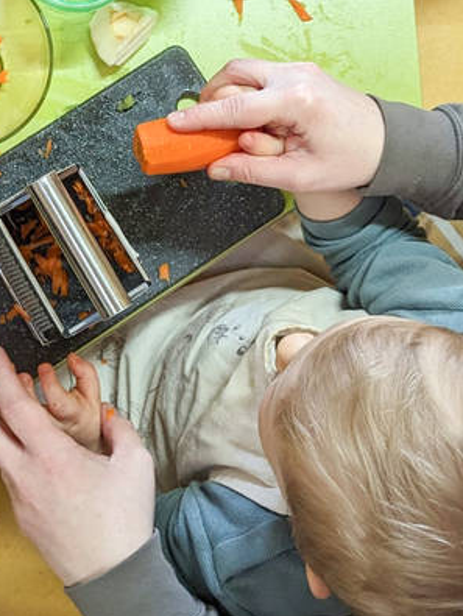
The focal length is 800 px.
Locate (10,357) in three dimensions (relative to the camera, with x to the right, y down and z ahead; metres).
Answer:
(-0.21, 0.05, 0.75)

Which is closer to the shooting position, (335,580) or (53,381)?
(335,580)

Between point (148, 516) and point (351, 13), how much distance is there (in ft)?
1.69

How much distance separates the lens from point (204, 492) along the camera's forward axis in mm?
783

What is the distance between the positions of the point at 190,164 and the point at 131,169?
0.08 meters

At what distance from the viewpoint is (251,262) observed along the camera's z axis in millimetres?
936

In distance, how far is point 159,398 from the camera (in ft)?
2.89

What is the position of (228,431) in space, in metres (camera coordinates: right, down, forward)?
(0.00, 0.12, 0.80)

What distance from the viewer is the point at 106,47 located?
28.8 inches

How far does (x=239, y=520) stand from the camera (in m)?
0.76

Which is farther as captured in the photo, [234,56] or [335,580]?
[234,56]

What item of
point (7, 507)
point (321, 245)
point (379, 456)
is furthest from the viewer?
point (7, 507)

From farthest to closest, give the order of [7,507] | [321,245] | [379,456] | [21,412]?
[7,507], [321,245], [21,412], [379,456]

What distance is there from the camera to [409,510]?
0.54m

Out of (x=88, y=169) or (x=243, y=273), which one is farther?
(x=243, y=273)

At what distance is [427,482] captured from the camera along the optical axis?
541mm

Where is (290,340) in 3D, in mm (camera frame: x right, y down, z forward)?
(56, 31, 761)

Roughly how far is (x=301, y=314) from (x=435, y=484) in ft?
0.94

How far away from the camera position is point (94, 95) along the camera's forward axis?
2.46 feet

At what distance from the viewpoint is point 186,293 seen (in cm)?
92

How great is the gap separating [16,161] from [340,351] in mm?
364

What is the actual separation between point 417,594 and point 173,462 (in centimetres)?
38

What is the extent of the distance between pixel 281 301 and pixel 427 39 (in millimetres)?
805
